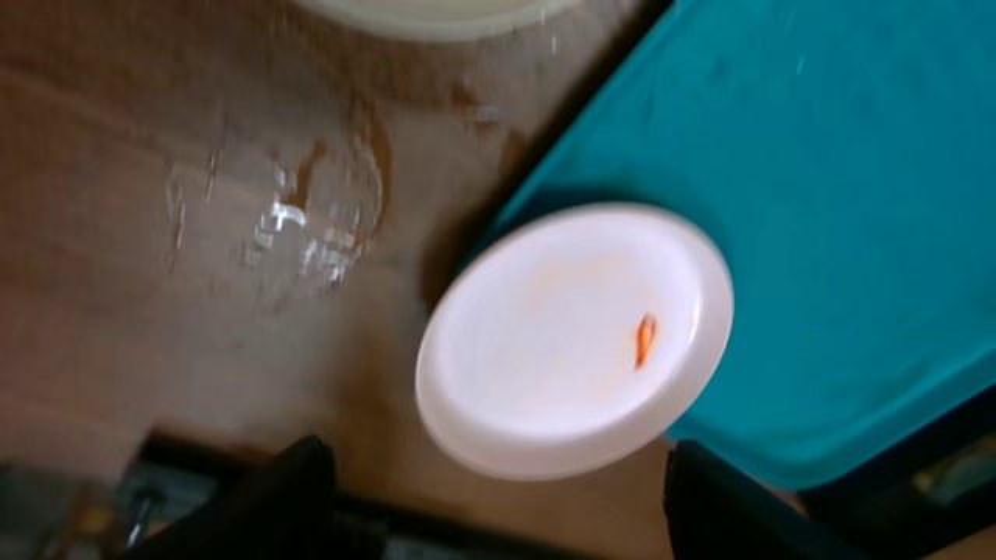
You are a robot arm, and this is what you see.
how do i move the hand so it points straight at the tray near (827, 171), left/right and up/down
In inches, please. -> 6.9 in right / 0.3 in up
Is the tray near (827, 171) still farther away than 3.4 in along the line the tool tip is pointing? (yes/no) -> yes
